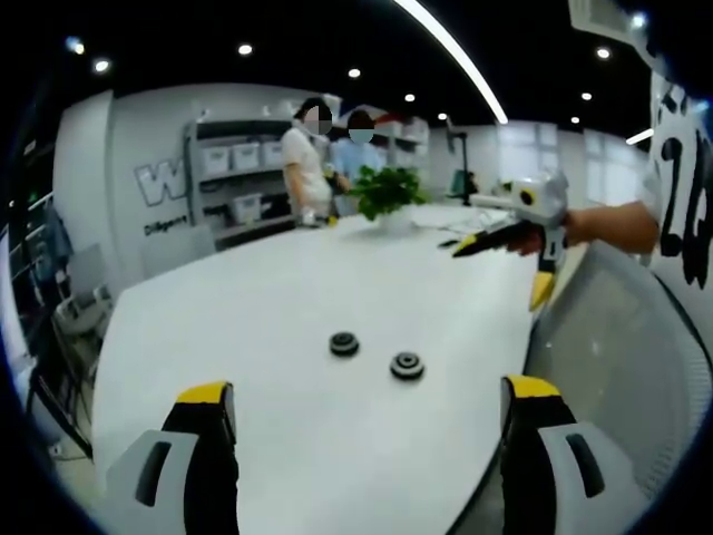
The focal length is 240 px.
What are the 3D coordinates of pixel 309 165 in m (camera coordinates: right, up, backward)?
(-0.350, 0.701, -1.381)

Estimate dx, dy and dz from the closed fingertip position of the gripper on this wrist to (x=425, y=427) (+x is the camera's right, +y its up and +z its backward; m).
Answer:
(0.061, -0.102, -0.091)

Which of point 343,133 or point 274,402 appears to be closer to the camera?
point 274,402

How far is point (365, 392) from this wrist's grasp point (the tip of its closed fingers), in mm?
169

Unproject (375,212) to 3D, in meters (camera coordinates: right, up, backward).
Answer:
(0.051, 0.258, -0.955)

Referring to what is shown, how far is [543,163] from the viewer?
3.522 m

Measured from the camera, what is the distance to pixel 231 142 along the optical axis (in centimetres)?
205.5

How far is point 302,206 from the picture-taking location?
1364 mm

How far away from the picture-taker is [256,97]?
2.170 metres

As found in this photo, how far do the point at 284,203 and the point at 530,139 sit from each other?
16.635 ft

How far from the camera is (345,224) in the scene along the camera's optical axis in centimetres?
133.1

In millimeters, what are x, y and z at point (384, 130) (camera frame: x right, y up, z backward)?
(346, 2346, -3355)

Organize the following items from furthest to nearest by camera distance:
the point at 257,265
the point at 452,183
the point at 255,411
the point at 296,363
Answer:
the point at 452,183 > the point at 257,265 > the point at 296,363 > the point at 255,411

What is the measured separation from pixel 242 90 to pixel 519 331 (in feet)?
11.203

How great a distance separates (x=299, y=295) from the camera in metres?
0.519

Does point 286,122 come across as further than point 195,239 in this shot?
Yes

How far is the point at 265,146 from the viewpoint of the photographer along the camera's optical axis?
76.05 inches

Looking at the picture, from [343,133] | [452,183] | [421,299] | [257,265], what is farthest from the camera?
[343,133]

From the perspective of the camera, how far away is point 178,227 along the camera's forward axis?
1912mm

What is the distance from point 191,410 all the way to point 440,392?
260mm

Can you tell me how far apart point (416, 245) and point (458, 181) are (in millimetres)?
1531

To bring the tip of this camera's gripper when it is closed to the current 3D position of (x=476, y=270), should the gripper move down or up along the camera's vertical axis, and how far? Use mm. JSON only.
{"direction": "up", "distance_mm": 71}

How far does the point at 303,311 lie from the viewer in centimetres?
45.3

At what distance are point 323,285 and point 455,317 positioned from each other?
0.309 metres

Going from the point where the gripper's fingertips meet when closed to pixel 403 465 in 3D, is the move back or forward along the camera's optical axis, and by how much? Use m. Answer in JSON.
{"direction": "forward", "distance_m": 0.052}

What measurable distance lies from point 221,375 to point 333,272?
0.411 m
